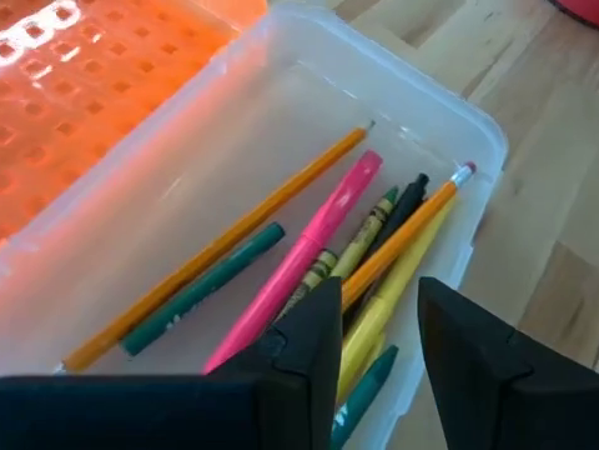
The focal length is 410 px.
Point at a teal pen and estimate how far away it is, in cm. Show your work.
Pixel: (225, 270)
Opposite edges: (125, 349), (280, 225)
Size in the image = √((280 - 125)² + (349 - 225)²) = 198 px
Physical size ≈ 7.5 cm
Distance from the camera = focal length × physical size / size in the image = 410 × 7.5 / 198 = 15.5 cm
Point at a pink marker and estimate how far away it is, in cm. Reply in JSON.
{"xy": [255, 319], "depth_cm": 15.6}
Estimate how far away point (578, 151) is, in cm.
26.5
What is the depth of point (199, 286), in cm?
15.9
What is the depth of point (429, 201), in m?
0.193
